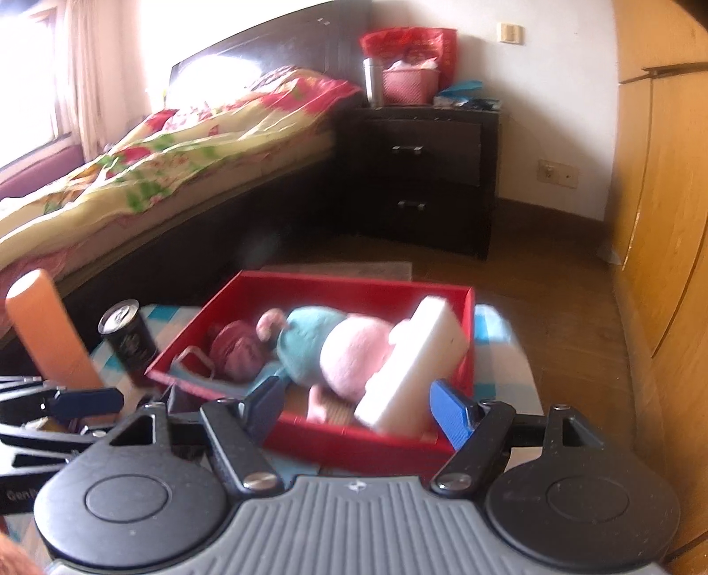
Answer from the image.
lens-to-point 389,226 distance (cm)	112
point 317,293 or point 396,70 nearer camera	point 317,293
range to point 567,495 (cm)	4
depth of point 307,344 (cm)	28
